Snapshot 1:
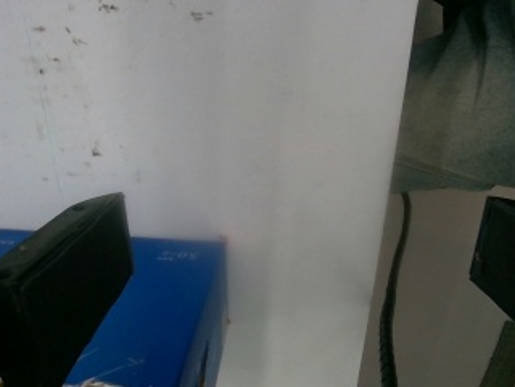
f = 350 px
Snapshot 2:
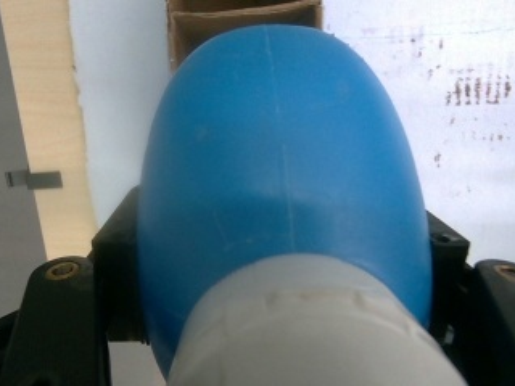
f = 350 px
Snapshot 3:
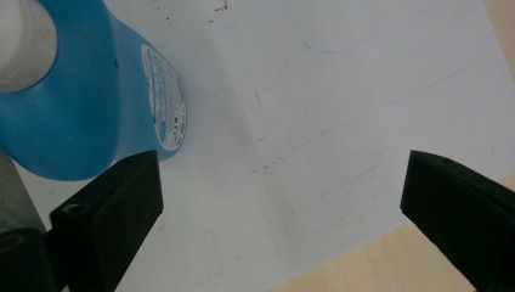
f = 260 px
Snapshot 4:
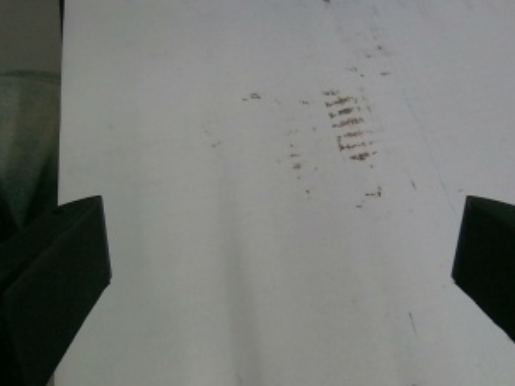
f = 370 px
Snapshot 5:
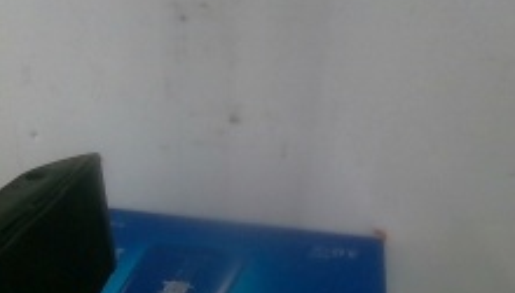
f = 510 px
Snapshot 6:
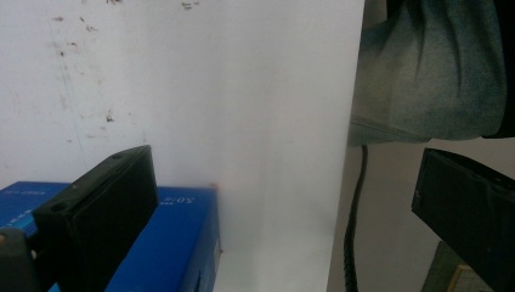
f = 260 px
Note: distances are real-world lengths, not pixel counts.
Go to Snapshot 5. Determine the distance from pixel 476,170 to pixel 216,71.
About 19.1 centimetres.
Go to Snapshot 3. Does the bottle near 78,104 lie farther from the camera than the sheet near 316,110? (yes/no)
No.
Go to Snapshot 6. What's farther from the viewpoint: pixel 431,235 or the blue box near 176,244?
My answer is pixel 431,235.
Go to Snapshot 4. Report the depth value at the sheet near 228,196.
It's 28.2 centimetres away.
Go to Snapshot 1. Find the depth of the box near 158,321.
22.7 centimetres or so.
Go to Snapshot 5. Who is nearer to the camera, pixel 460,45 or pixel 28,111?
Pixel 460,45, by the look of it.
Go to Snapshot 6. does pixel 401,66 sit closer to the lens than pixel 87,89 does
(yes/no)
No.
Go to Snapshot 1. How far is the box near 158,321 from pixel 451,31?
That's roughly 43.6 centimetres.
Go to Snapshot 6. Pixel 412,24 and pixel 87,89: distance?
Estimated: 41.9 centimetres.
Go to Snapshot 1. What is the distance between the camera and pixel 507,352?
Around 112.4 centimetres.
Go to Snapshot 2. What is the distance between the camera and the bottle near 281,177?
About 6.7 centimetres from the camera.
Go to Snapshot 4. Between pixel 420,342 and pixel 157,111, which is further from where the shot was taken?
Pixel 157,111, I'd say.
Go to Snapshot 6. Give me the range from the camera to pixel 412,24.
It's about 36.5 centimetres away.
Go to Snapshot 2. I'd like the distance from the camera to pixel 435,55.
Looks like 39.8 centimetres.
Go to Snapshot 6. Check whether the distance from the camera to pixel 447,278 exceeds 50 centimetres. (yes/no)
Yes.
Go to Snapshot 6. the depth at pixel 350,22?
That's 23.9 centimetres.
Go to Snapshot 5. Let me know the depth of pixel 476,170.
The camera is 33.9 centimetres from pixel 476,170.
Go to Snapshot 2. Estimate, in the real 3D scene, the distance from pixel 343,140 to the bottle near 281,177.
About 1.6 centimetres apart.
